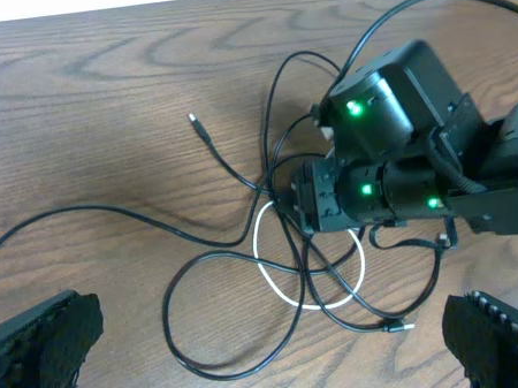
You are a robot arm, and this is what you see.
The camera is thirty-nine centimetres above the table.
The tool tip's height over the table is twenty-nine centimetres.
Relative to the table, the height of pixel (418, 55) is twenty-six centimetres.
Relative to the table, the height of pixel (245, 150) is zero centimetres.
